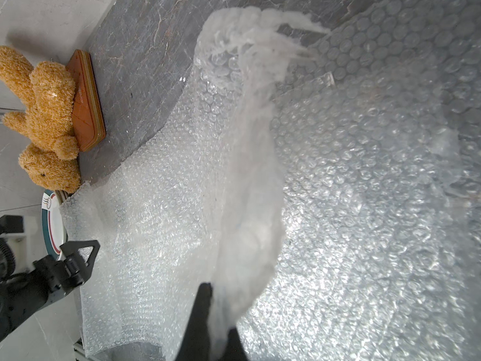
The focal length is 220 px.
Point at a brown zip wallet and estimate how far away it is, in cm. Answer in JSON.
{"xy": [88, 122], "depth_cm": 45.5}
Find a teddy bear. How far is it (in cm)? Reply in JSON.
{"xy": [42, 86], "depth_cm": 40.2}
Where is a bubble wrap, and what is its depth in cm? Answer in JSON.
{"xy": [403, 125], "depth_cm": 17.7}
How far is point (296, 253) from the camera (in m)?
0.235
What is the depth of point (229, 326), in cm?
6.9
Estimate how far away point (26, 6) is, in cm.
41.6
